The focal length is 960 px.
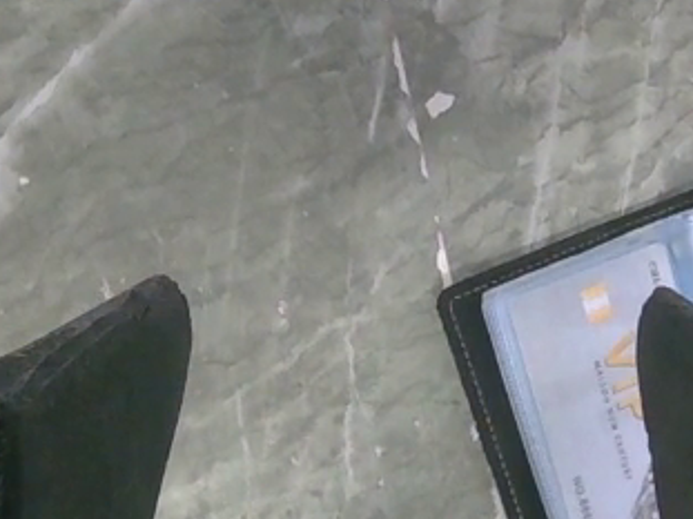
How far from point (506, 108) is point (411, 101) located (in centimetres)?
2.9

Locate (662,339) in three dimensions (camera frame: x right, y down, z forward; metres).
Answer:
(0.042, 0.011, 0.126)

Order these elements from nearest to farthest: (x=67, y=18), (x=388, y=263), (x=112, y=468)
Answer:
(x=112, y=468), (x=67, y=18), (x=388, y=263)

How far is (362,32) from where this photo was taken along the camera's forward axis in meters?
0.27

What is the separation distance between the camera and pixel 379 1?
0.27 meters

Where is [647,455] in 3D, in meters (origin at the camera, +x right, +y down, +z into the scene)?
(0.091, 0.059, 0.287)

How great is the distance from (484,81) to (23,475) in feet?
0.69

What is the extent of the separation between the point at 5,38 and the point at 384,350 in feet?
0.43

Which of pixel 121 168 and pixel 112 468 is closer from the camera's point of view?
pixel 112 468

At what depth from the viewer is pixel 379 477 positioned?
28.5 cm

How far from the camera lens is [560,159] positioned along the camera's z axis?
11.25 inches

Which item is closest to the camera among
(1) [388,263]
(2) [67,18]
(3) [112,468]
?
(3) [112,468]

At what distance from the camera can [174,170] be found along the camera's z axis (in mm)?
266

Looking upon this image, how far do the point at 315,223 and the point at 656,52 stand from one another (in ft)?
0.39

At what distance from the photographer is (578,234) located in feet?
0.94

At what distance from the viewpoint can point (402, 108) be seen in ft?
0.90

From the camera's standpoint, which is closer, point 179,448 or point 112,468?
point 112,468

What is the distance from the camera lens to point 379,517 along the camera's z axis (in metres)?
0.29

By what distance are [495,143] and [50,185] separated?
12.4 cm

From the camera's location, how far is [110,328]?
4.79 inches

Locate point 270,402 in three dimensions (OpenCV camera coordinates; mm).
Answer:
(-20, 39, 277)

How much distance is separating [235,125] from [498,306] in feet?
0.29
